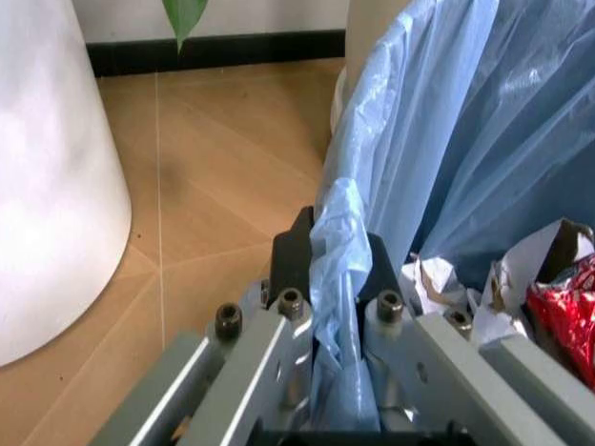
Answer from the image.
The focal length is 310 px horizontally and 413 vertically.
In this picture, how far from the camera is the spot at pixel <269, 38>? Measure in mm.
about 803 millimetres
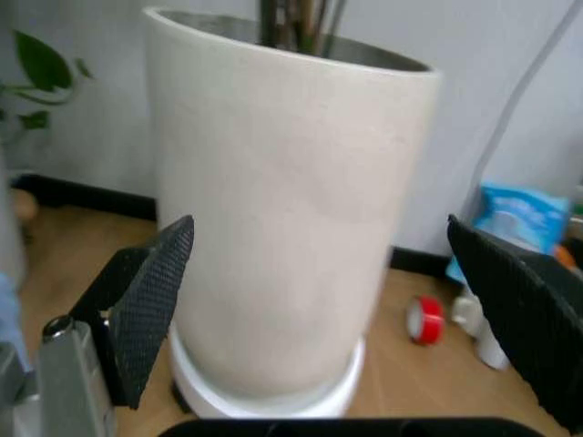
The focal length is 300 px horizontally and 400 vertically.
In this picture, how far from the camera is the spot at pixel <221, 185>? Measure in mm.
about 316 millimetres
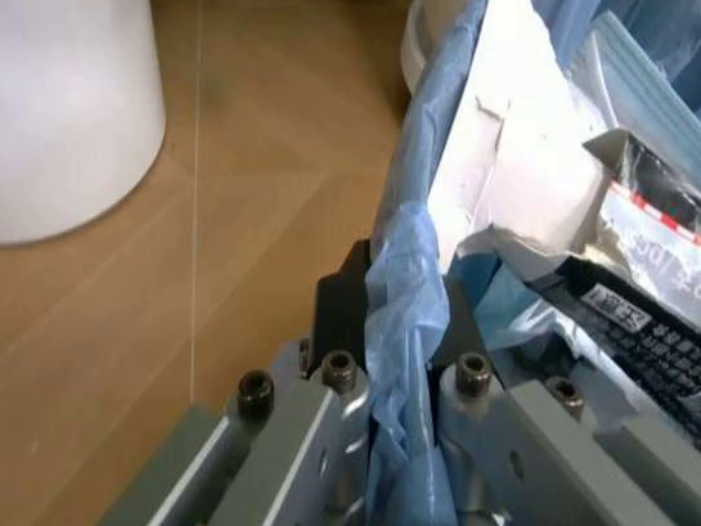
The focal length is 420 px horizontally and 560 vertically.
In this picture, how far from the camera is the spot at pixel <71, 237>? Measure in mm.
about 513 millimetres
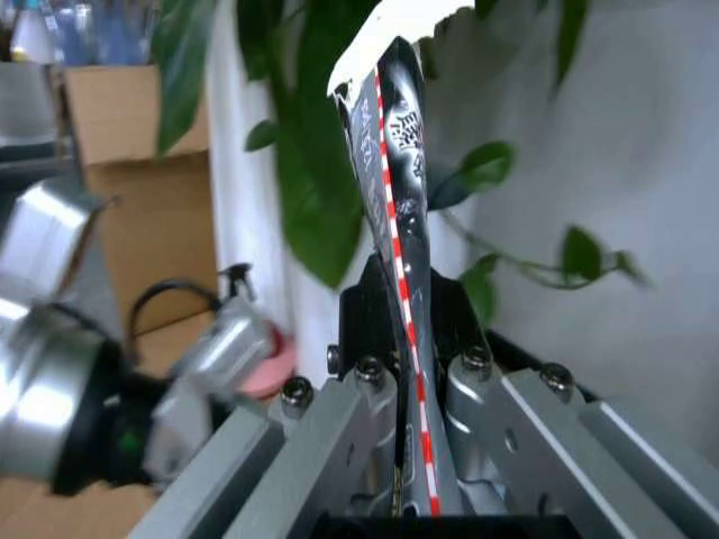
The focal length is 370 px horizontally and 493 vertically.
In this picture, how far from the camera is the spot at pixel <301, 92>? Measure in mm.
about 466 millimetres
